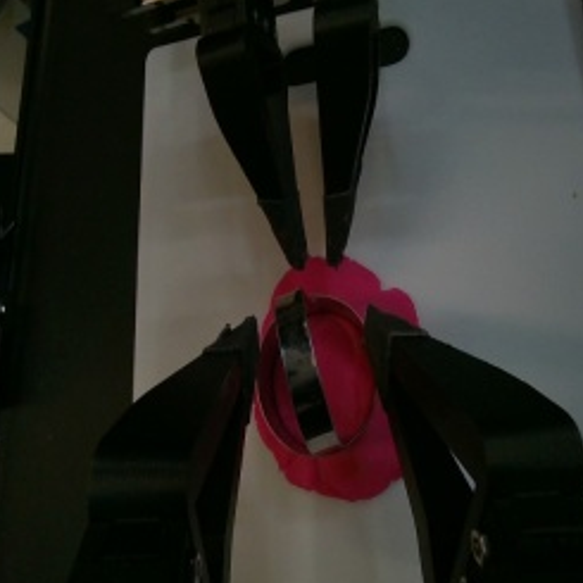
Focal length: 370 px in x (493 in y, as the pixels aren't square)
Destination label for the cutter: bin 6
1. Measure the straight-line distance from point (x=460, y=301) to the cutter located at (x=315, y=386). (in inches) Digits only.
4.1
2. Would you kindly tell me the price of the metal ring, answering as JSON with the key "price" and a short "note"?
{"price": null, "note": "The price can't be told from the photo."}
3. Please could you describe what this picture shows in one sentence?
Black gripper fingers surround a round metal cutter with a strap handle, which rests on a flattened piece of bright pink dough-like material on a pale board.
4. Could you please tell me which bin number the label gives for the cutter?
Bin 6
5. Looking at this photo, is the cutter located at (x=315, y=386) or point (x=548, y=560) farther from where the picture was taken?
cutter located at (x=315, y=386)
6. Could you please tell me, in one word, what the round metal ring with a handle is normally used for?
Cutting
